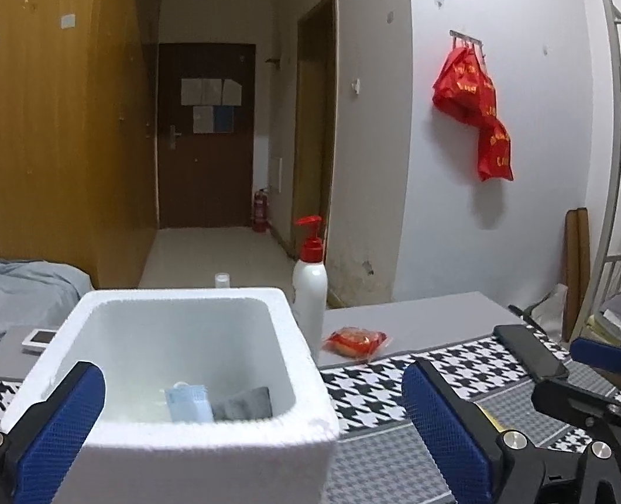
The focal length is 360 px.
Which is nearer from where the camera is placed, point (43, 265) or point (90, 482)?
point (90, 482)

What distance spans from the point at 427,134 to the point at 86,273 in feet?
4.99

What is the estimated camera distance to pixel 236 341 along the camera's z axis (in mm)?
297

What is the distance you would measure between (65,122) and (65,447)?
1.40 m

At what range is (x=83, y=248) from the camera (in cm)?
122.4

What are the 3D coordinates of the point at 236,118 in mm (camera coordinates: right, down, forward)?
(-753, -1429, 3612)

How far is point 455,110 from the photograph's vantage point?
1.35m

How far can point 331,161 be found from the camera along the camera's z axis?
220.0 cm

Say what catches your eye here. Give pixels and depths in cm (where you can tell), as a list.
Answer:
- white foam box (185, 441): 13.8 cm
- grey cloth (244, 401): 26.9 cm
- blue face mask (187, 401)

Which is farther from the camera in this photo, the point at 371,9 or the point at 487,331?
the point at 371,9

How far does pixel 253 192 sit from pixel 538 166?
9.676 ft

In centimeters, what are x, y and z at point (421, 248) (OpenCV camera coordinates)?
(50.2, -1.5, 157.0)

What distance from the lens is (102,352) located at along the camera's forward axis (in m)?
0.24

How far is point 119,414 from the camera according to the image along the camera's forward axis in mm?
276

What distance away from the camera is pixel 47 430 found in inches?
2.41

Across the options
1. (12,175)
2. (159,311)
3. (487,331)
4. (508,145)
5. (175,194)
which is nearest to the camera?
(159,311)

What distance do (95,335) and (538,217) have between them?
2.17 m

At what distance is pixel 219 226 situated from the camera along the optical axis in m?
3.90
